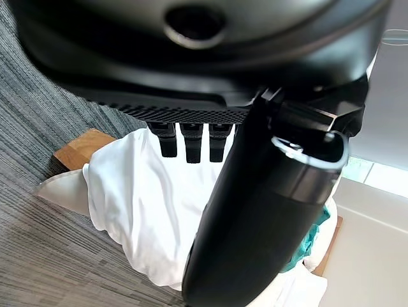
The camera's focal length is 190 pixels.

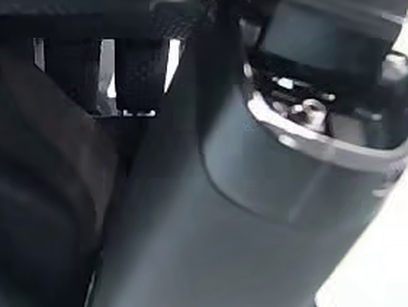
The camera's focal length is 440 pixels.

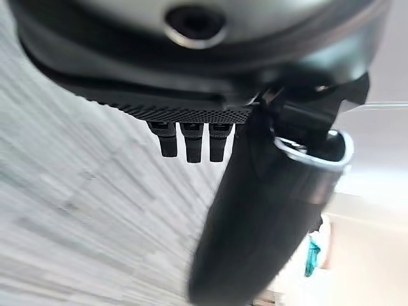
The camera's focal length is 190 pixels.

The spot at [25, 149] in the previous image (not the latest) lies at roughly 7.5 cm from the camera.
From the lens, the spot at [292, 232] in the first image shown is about 5.7 cm away.
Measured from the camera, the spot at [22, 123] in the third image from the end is 57.0 cm away.
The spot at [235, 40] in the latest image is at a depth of 4.6 cm.
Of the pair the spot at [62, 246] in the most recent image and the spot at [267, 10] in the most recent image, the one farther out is the spot at [62, 246] in the most recent image.
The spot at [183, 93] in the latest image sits 5.9 cm from the camera.
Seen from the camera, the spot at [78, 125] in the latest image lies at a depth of 67.7 cm.
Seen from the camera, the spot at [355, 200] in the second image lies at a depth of 5.8 cm.
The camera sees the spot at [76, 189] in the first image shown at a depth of 45.2 cm.
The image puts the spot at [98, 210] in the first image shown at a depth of 37.9 cm.
